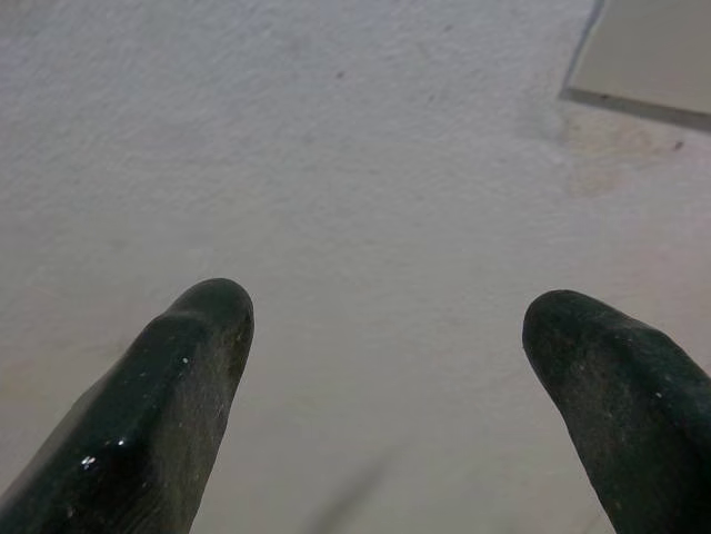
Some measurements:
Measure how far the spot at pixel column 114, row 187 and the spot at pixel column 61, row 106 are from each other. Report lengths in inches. 1.2 inches
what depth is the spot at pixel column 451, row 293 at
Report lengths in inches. 9.7 inches
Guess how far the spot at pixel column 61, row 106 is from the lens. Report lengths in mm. 151 millimeters
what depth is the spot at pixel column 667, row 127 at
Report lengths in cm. 21.5 centimeters
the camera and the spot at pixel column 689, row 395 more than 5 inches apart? no
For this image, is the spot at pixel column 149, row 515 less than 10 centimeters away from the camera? yes
